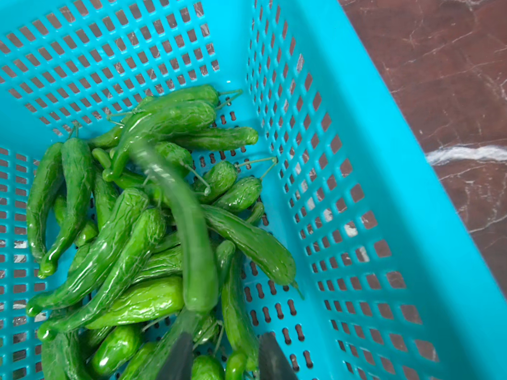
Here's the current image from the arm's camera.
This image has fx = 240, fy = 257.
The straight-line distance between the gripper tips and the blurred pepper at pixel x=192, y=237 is 7.2 cm.
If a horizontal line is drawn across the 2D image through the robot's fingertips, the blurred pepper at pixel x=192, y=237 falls above it.
